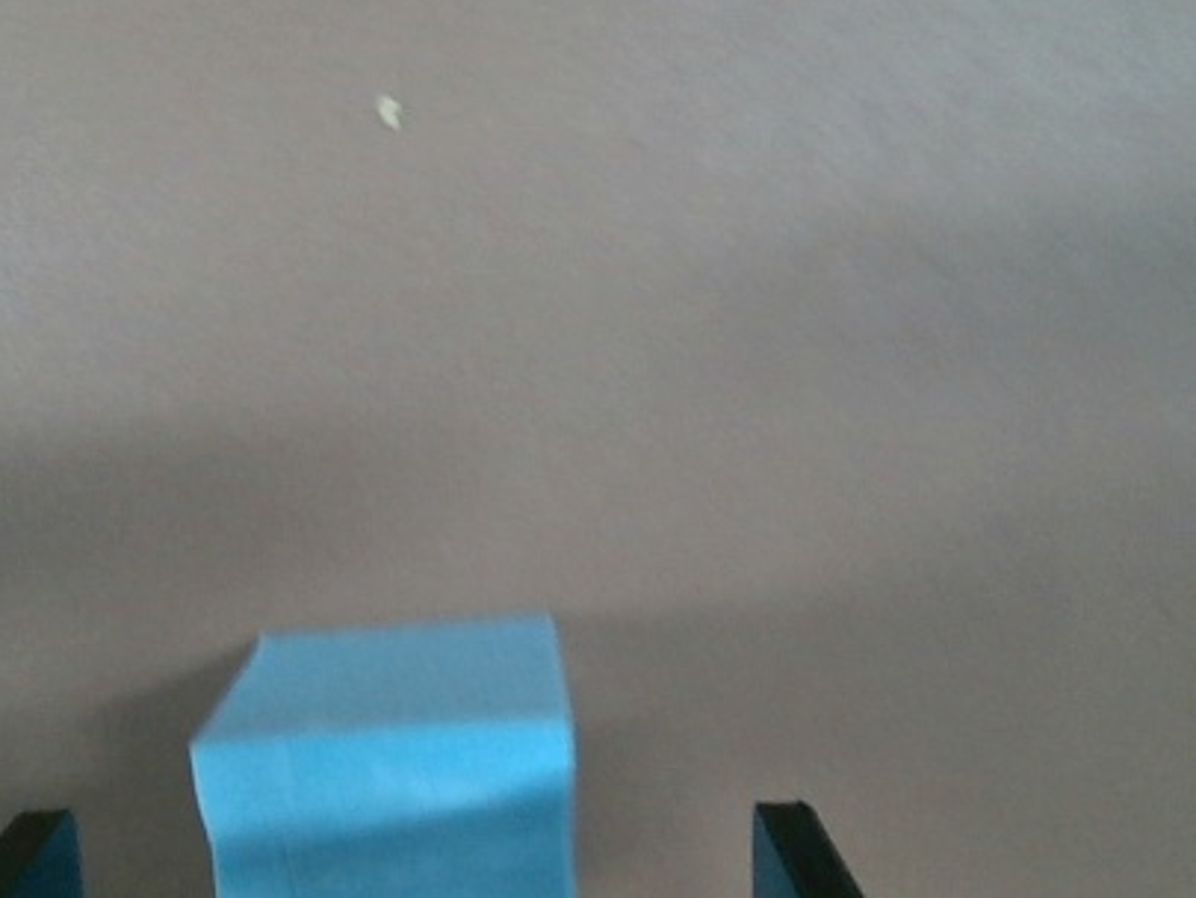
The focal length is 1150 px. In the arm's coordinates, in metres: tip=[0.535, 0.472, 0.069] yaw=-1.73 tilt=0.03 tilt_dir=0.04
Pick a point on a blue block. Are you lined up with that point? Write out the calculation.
Blue block: pixel (403, 896)
Going straight down, the gripper lands at: (419, 826)
Gap right in the picture ≈ -0.002 m
Gap up in the picture ≈ -0.011 m
Picture right, in the arm's axes = (cos(yaw), sin(yaw)) = (cos(-1.73), sin(-1.73)) = (-0.159, -0.987)
Picture up, in the arm's axes = (-sin(yaw), cos(yaw)) = (0.987, -0.159)
Move = gap right × picture right + gap up × picture up = -0.002 × (-0.159, -0.987) + (-0.011) × (0.987, -0.159) = (-0.011, 0.004) m
Goal = tip + move = (0.535, 0.472) + (-0.011, 0.004) = (0.524, 0.476) m
Length of the move = √((-0.011)² + 0.004²) = 0.012 m
Lined up (within 0.02 m)? 0.012 < 0.02, so yes
